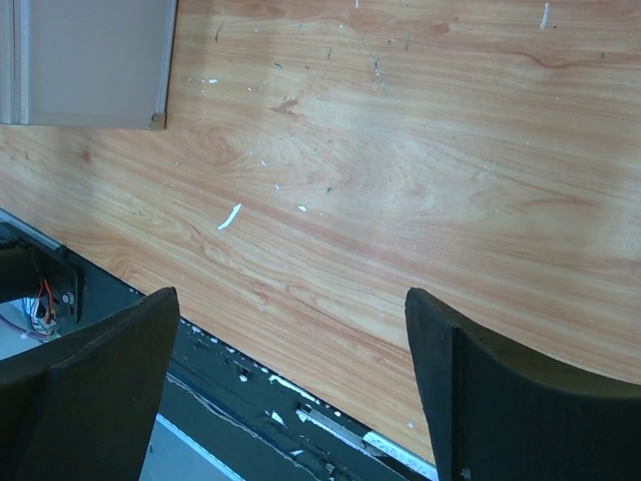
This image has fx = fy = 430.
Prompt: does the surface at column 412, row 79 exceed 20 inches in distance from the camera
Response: no

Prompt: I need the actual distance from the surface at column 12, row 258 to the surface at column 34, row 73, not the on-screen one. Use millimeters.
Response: About 297 millimeters, straight-line.

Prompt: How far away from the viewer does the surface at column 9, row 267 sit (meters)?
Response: Somewhere near 0.477 meters.

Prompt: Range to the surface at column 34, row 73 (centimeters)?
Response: 27.6 centimeters from the camera.

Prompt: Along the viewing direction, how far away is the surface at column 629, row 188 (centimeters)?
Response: Close to 20.4 centimeters.

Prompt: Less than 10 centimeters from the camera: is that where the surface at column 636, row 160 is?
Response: no

